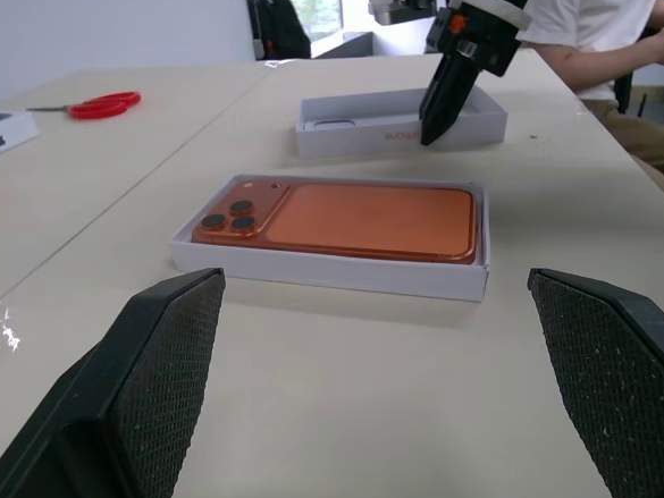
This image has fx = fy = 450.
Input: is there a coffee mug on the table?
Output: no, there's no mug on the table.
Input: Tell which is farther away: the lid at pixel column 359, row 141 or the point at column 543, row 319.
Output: the lid at pixel column 359, row 141
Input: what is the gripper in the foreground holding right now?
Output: it isn't holding anything, its jaws are open and empty.
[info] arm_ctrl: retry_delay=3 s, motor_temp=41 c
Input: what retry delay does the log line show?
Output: 3 s
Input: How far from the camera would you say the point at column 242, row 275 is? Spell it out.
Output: twenty-five centimetres
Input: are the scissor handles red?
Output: yes, they're red
